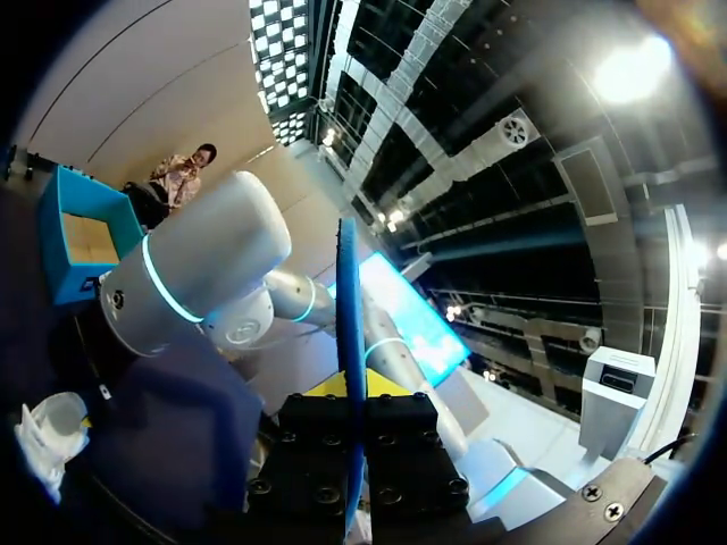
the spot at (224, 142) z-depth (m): 1.862
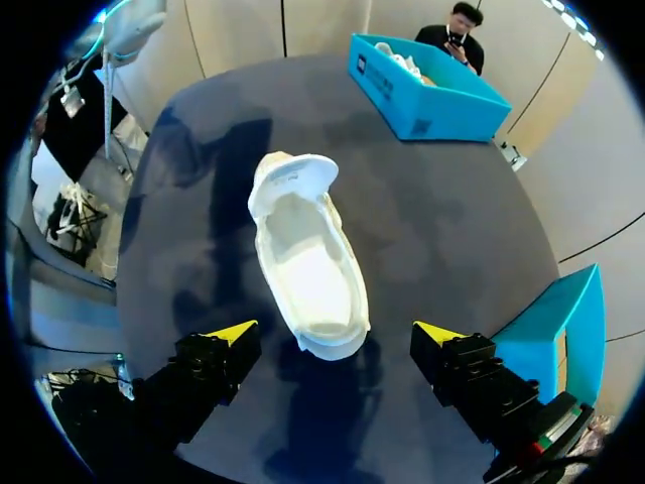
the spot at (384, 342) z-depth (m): 0.258
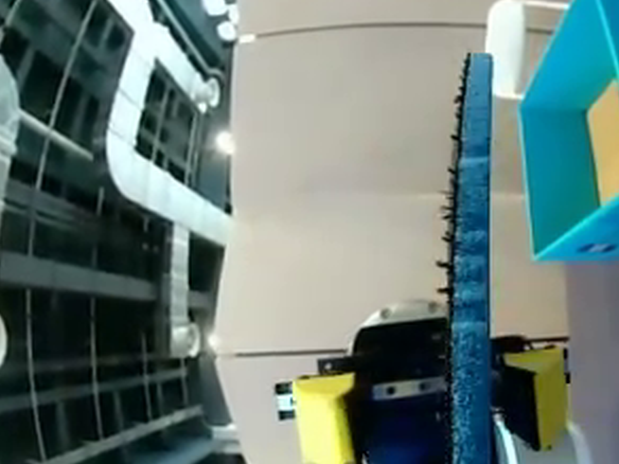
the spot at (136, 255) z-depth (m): 5.665
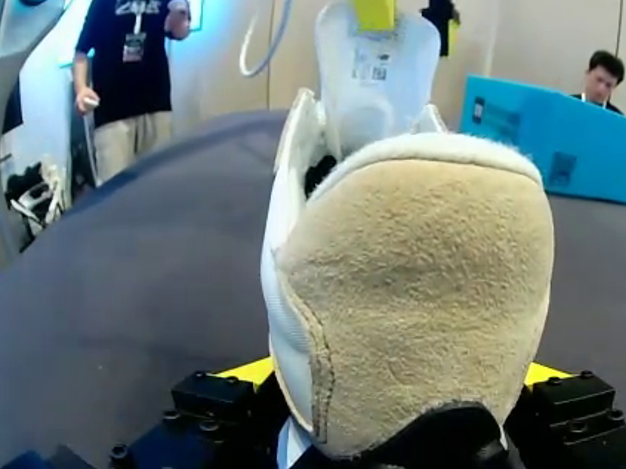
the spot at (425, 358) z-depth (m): 0.058
